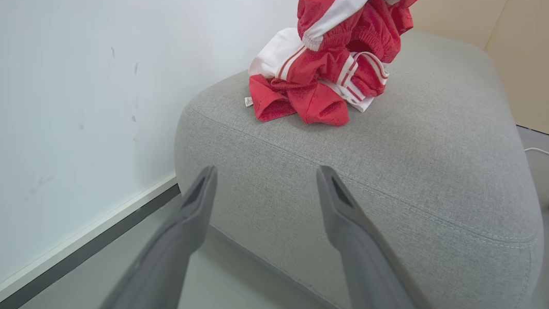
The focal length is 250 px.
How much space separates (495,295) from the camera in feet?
0.870

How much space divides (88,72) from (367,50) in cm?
44.2

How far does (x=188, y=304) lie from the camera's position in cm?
45.8

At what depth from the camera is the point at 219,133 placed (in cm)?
38.9

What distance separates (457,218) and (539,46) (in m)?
1.222

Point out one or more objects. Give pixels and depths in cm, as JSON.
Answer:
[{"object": "clothing", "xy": [316, 79], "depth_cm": 36.3}]

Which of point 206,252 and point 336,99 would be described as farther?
point 206,252

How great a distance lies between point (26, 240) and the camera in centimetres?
39.9

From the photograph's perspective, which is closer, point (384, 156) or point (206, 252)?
point (384, 156)

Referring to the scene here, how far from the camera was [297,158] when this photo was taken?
34.3cm

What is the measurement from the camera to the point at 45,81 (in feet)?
1.147

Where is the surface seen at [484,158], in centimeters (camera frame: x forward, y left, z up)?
(33.0, -27.6, -0.5)

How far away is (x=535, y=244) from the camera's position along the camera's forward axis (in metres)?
0.270

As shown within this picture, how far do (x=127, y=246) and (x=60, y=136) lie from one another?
10.87 inches

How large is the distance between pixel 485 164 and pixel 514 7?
1.089 meters

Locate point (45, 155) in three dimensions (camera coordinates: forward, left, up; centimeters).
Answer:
(38.5, 37.2, 0.0)

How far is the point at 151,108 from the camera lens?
1.744ft

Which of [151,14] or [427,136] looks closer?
[427,136]
